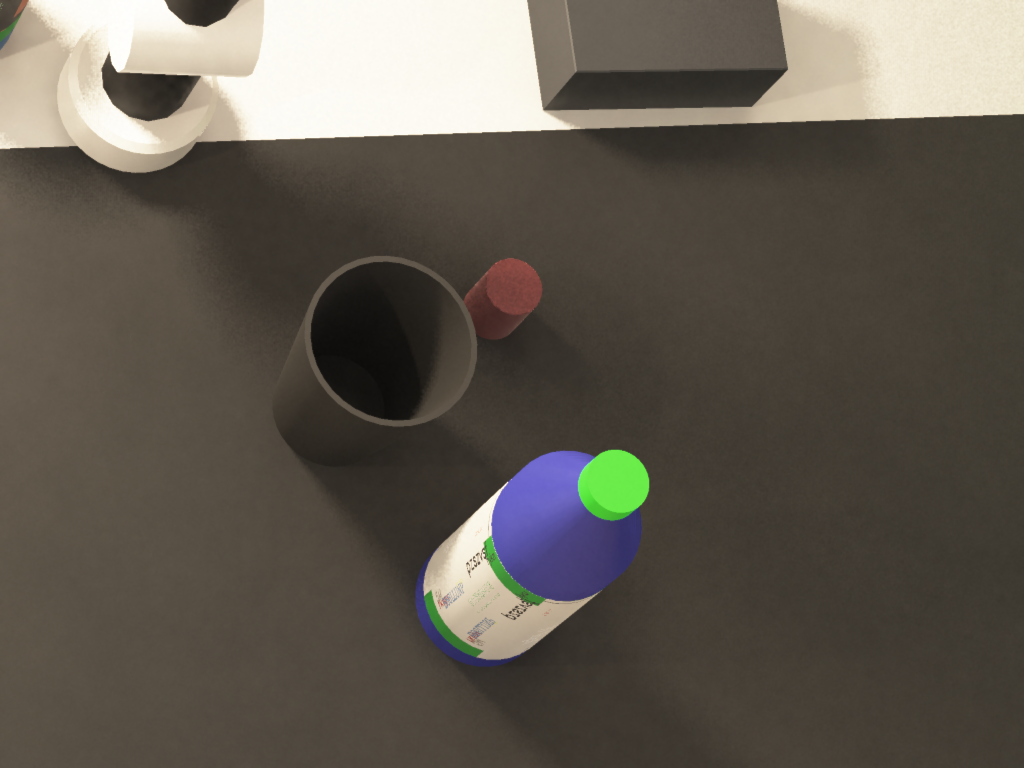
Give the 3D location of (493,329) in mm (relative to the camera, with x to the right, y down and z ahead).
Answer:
(-9, -28, 2198)

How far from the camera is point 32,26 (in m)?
2.189

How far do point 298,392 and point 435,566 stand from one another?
0.113 meters

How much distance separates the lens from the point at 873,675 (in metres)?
2.221

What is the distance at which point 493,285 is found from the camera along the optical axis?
7.144 ft

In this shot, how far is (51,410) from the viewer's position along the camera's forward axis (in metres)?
2.129

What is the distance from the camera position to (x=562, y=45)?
222.9 cm

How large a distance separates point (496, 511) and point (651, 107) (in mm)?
329

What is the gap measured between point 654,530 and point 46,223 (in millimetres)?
347

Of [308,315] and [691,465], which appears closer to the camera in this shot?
[308,315]

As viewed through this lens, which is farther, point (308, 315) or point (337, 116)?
point (337, 116)

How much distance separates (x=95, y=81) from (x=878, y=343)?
0.442m

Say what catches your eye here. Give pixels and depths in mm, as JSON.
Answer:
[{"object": "bottle", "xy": [532, 555], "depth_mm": 2013}]

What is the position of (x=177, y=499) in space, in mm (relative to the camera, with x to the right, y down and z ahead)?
(-166, 57, 2135)

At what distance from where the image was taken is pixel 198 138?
7.189 ft

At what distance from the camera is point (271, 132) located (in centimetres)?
221.1

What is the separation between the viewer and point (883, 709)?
2.217 meters
